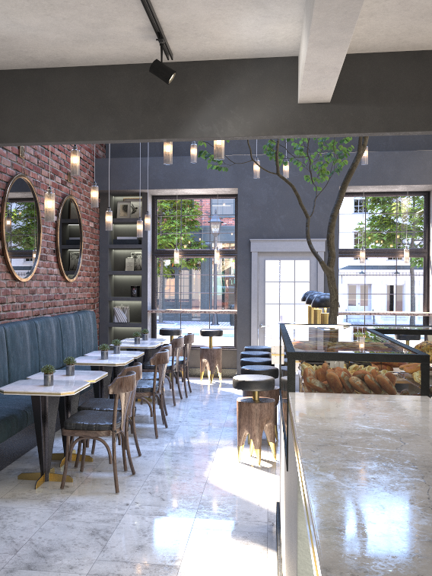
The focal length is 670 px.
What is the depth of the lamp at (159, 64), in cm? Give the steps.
Endpoints: (163, 45), (150, 72)
Physical size ≈ 17.8 cm
Size in the image = sqrt((163 - 150)^2 + (72 - 45)^2) = 30 px
Depth = focal length * physical size / size in the image = 670 * 17.8 / 30 = 397.5 cm
